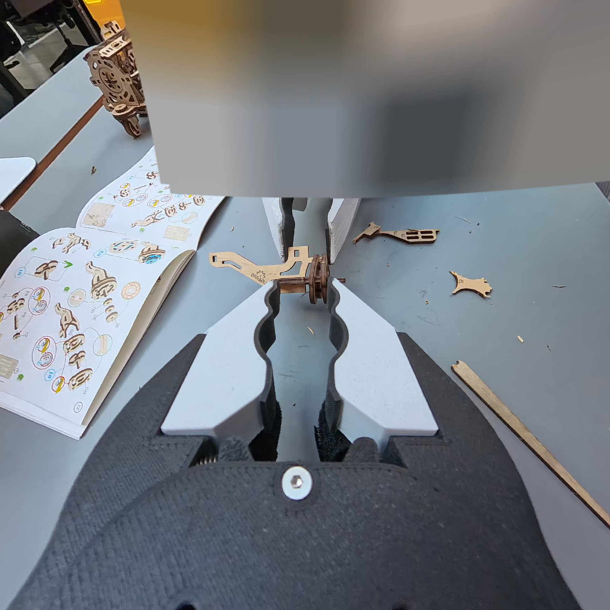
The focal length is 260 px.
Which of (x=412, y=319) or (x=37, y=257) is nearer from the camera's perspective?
(x=412, y=319)

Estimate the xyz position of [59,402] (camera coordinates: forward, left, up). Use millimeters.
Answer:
(167, 160, -64)

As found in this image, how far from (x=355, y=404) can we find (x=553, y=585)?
4.2 centimetres

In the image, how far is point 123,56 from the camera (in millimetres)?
298

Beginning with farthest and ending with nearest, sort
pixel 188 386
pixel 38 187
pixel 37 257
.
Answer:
pixel 38 187 > pixel 37 257 > pixel 188 386

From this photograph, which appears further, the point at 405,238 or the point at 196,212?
the point at 196,212

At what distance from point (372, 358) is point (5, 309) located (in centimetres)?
28.4

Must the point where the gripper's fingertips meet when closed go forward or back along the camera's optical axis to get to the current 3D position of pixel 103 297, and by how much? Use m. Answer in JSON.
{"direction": "forward", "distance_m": 0.038}

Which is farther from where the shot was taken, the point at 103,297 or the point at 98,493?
the point at 103,297

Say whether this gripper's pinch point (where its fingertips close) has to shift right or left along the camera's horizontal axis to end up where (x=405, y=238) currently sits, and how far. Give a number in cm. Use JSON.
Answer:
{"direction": "right", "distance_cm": 8.1}

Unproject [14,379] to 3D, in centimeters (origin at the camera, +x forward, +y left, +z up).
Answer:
(17.9, 20.3, -5.2)

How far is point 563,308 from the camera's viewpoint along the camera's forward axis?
166 millimetres

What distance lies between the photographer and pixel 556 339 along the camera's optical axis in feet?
0.516

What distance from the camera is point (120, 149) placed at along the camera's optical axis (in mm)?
326

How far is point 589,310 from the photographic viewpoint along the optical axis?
16.4cm

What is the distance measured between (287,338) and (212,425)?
113mm

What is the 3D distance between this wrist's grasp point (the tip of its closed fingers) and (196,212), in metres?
0.151

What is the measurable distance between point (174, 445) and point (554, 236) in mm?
272

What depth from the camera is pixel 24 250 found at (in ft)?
0.727

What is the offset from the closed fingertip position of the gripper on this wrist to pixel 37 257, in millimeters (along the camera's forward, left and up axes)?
(63, 224, 26)

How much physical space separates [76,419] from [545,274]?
0.325 m

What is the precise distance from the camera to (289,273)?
20.0 cm

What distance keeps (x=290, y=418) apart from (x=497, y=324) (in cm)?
14.5

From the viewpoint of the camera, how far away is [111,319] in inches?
7.22

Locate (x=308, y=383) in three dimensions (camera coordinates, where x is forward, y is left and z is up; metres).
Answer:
(0.160, -0.002, -0.049)

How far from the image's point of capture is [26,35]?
119.32 inches

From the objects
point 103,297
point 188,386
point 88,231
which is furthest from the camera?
point 88,231
